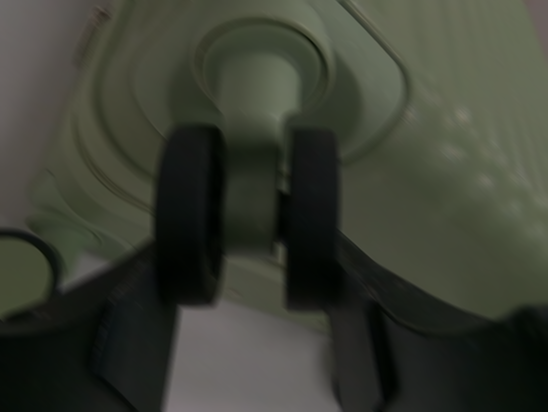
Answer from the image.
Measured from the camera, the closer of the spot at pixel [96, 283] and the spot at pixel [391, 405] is the spot at pixel [391, 405].
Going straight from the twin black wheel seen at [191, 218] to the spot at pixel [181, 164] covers 1.4 centimetres.
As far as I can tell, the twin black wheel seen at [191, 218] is 10.6 centimetres from the camera.
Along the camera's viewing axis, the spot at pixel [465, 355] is 4.4 centimetres out.
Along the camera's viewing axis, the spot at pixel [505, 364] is 4.2 centimetres out.
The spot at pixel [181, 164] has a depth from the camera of 10.7 centimetres.
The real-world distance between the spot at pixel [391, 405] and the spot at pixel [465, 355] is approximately 3.2 centimetres.
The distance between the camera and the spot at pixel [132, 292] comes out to 9.2 centimetres.
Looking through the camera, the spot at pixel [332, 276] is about 11.1 centimetres away.
